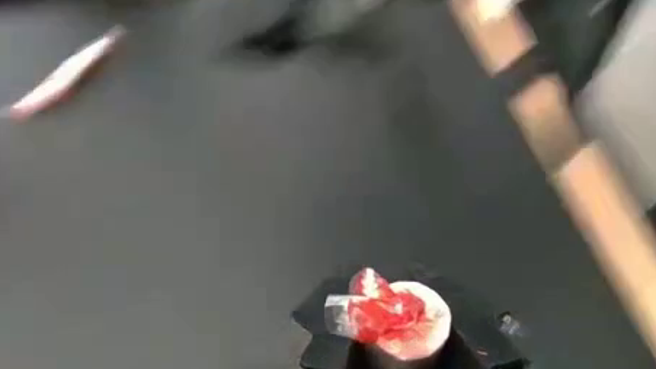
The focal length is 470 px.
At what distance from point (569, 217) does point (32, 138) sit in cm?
37.0

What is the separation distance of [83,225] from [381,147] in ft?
0.649

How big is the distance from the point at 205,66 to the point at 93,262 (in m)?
0.187

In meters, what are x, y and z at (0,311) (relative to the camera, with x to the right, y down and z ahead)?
(-0.181, 0.070, 0.259)

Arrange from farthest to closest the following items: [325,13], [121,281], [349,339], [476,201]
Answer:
[476,201], [121,281], [325,13], [349,339]

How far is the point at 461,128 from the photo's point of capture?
1.097ft

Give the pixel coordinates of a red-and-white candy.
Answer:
[383,314]

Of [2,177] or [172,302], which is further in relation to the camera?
[2,177]

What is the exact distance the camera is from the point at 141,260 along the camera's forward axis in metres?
0.276

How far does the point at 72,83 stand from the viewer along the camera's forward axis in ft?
1.249

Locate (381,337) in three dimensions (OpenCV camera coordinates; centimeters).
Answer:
(0.9, 2.5, 7.7)

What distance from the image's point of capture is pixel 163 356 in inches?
9.40

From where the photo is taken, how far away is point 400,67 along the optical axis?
38.0 centimetres

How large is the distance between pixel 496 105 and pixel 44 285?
12.58 inches

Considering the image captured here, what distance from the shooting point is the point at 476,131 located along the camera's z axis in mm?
332

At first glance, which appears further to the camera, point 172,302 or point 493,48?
point 493,48

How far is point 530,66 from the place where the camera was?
37.8 centimetres

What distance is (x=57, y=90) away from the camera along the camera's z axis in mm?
370
